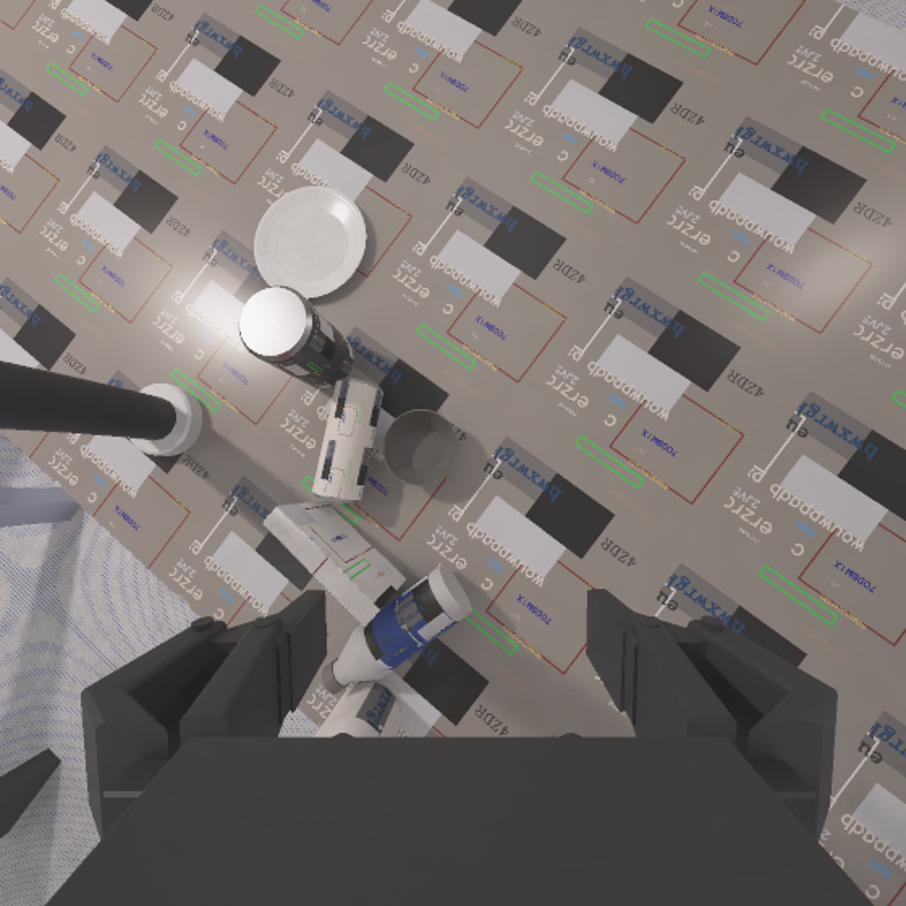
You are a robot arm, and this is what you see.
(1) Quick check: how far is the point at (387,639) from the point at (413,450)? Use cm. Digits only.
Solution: 20.0
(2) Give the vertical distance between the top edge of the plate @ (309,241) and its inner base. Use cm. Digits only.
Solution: 0.8
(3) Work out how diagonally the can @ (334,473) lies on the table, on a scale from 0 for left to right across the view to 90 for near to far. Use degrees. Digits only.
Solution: 79
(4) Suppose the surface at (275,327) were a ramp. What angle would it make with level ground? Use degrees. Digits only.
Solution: 0
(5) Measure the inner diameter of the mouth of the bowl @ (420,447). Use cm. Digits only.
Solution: 8.1
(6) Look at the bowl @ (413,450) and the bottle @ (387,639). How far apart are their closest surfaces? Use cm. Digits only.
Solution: 8.7
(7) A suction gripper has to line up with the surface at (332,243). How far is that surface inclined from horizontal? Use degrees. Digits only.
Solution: 0
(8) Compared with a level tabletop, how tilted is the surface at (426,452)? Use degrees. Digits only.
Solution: 0
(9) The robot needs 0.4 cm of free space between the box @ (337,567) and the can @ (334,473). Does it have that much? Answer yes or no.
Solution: yes
